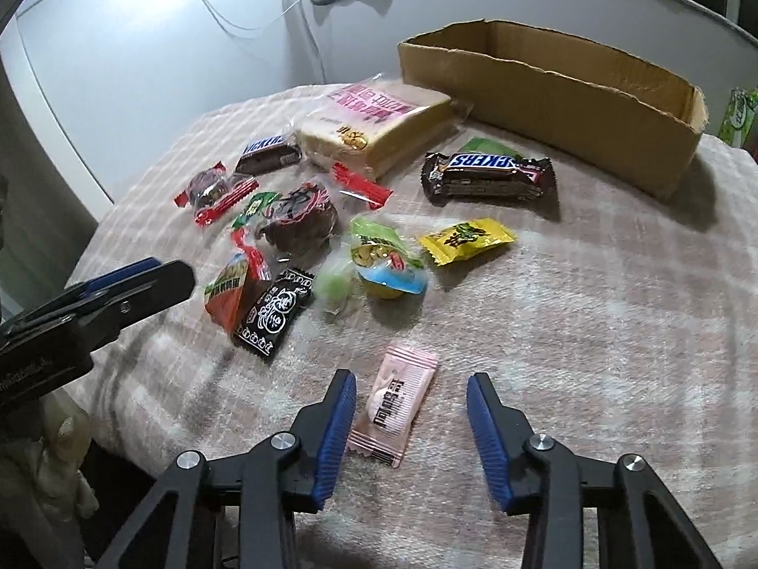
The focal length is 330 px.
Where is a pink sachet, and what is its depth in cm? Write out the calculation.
Position in the image: (398, 406)
Opposite edges: (370, 394), (417, 412)
Apparent span = √((417 − 370)² + (412 − 394)²) = 50 px
True span ≈ 2.0 cm
Depth = focal length × true span / apparent span = 330 × 2.0 / 50 = 13.2 cm
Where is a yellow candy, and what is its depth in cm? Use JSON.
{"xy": [467, 238], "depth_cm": 15.2}
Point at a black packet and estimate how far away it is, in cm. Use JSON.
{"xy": [275, 311], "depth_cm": 14.9}
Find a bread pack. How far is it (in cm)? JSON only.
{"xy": [374, 117], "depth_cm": 20.0}
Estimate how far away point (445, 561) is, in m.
0.087
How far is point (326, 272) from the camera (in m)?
0.153
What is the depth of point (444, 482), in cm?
10.6
